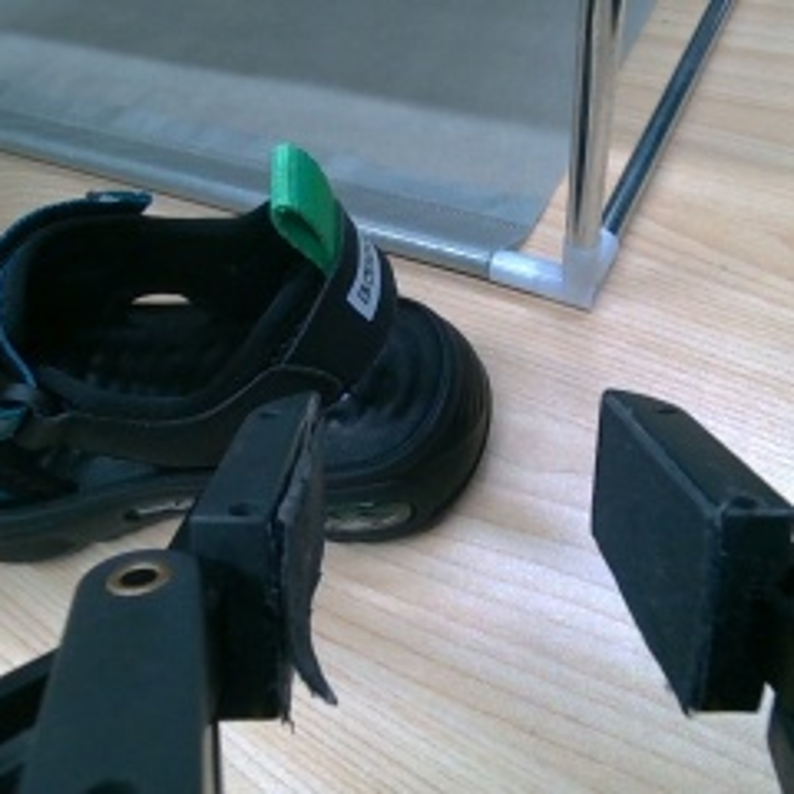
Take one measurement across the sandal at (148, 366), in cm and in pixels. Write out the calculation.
True span ≈ 9.0 cm
Opposite edges: (139, 198), (157, 522)
Span in pixels = sqrt((157 - 139)^2 + (522 - 198)^2) = 324 px
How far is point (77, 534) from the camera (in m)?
0.201
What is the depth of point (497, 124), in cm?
29.0
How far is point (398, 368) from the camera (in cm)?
19.2
